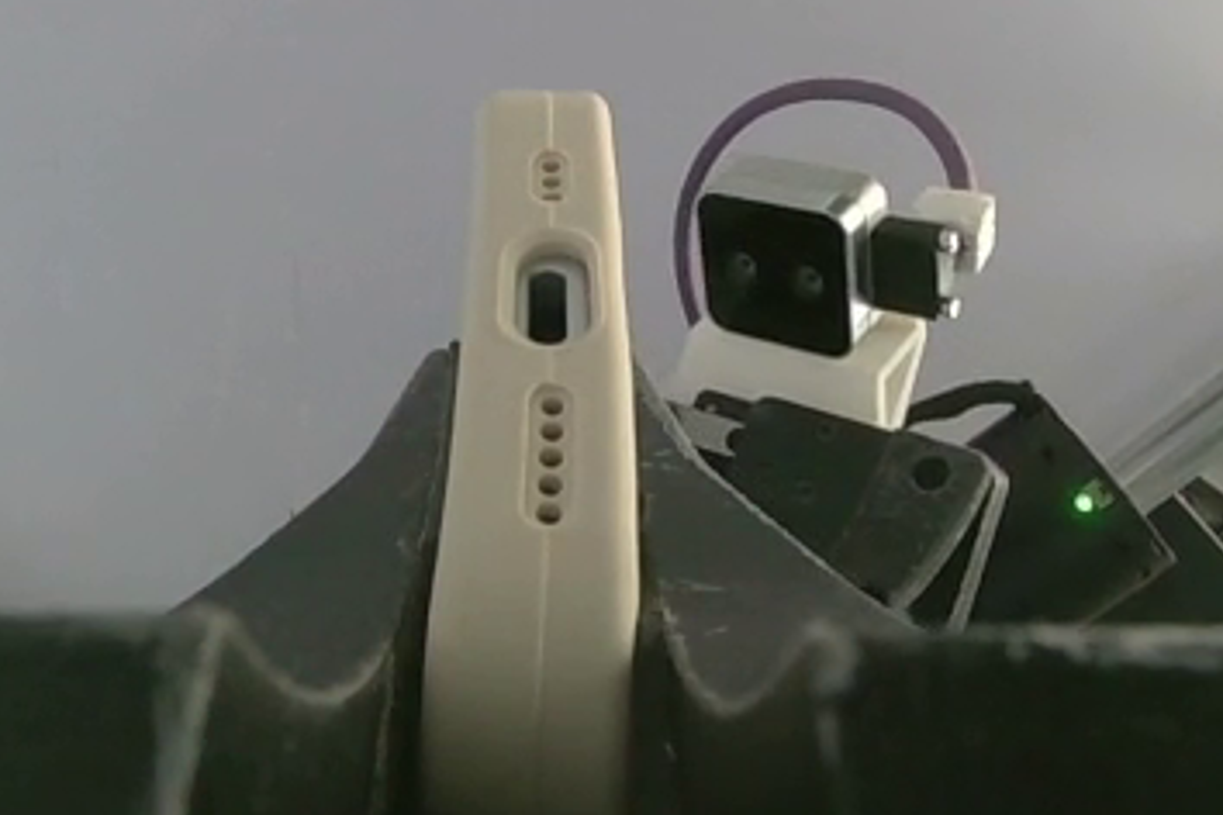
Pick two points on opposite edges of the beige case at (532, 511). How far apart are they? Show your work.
Real span ≈ 1.3 cm
Edge pixels: (444, 507), (634, 517)
Span in the image = √((634 − 444)² + (517 − 507)²) = 190 px
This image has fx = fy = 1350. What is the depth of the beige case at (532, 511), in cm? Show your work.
Distance = focal length × real span ÷ span in the image = 1350 × 1.3 ÷ 190 = 9.2 cm
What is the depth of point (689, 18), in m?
0.83
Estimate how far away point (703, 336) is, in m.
0.37
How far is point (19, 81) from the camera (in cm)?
80.0
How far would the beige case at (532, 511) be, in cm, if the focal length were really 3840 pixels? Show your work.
Distance = focal length × real span ÷ span in the image = 3840 × 1.3 ÷ 190 = 26.3 cm
